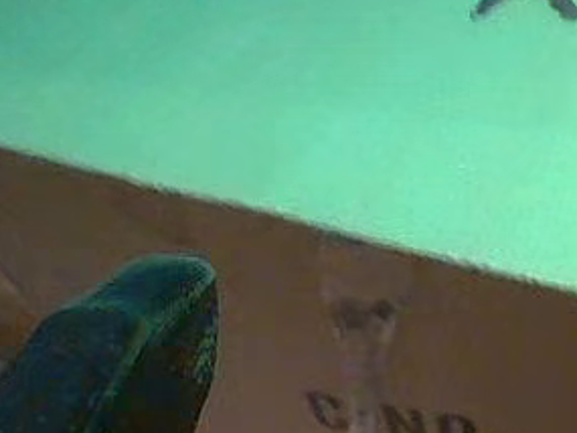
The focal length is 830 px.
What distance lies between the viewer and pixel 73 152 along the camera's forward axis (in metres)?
0.32

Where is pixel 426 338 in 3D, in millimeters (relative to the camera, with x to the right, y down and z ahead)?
(57, 51, 333)

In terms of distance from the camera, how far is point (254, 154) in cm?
30.2

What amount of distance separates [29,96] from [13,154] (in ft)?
0.10

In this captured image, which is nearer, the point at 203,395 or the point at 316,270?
the point at 203,395

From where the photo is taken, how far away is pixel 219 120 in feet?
1.04

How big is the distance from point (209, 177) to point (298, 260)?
4.5 cm

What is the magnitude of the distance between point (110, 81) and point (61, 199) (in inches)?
2.07

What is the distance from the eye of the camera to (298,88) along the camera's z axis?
0.32 meters

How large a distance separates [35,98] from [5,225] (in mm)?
94

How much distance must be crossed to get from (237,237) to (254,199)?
1.33 inches

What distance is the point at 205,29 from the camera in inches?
14.30

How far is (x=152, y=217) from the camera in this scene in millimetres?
331

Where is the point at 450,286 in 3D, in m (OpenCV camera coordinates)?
(0.055, 0.024, 0.275)

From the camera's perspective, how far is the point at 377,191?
0.28m

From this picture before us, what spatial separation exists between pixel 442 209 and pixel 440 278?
0.02 m

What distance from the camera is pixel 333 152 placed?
0.962 ft

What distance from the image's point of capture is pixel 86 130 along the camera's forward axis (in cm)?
33.0

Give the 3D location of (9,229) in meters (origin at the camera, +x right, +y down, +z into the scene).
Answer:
(-0.133, 0.007, 0.422)
